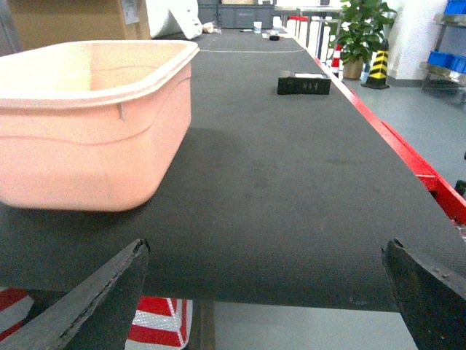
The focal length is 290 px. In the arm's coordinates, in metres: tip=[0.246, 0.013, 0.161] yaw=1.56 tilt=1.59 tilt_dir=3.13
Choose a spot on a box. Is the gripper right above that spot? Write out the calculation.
Box: pixel (87, 124)
Going straight down, the gripper lands: below the image
Gap right in the image ≈ -0.143 m
Gap up in the image ≈ 0.165 m
Image right, in the arm's axes = (cos(yaw), sin(yaw)) = (cos(1.56), sin(1.56)) = (0.011, 1.000)
Image up, in the arm's axes = (-sin(yaw), cos(yaw)) = (-1.000, 0.011)
Move = gap right × image right + gap up × image up = -0.143 × (0.011, 1.000) + 0.165 × (-1.000, 0.011) = (-0.167, -0.141) m
New position = tip + move = (0.246, 0.013) + (-0.167, -0.141) = (0.079, -0.128) m
Distance to move = √((-0.167)² + (-0.141)²) = 0.219 m
Lined up (within 0.02 m)? 0.219 ≥ 0.02, so no
